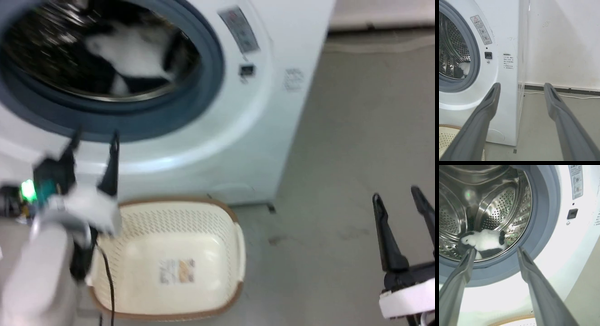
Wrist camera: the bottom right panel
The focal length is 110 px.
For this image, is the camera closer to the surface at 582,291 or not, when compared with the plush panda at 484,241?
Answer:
no
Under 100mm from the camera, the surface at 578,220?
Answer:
no
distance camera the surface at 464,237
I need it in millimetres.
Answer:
421mm
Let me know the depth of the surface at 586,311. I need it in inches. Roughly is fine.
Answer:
23in
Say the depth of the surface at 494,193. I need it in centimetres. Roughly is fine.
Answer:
51cm
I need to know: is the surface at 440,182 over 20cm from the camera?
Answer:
yes
